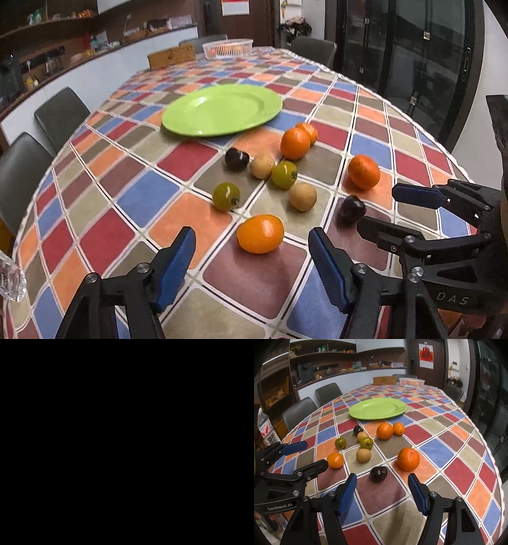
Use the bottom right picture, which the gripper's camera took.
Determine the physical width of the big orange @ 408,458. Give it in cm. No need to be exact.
About 4cm across.

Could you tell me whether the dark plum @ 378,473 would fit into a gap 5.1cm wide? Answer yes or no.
Yes.

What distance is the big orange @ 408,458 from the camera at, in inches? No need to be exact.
The depth is 6in.

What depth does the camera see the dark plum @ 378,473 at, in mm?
The camera is 144mm from the dark plum @ 378,473.

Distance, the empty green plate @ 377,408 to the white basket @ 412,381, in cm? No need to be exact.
~65cm

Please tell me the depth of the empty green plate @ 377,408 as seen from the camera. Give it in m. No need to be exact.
It's about 0.36m away.

